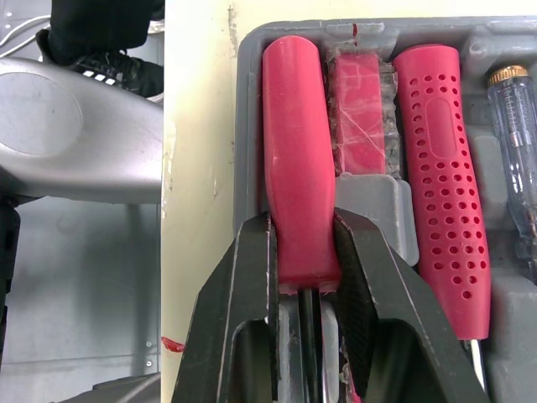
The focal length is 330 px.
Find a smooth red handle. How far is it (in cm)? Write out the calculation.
Pixel: (299, 163)
Edge pixels: (264, 165), (332, 161)
Size in pixels = √((332 - 264)² + (165 - 161)²) = 68 px
Physical size ≈ 2.0 cm
Depth = focal length × physical size / size in pixels = 330 × 2.0 / 68 = 9.7 cm
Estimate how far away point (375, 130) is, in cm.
10.8
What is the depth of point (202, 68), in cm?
13.6
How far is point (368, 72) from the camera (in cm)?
11.3
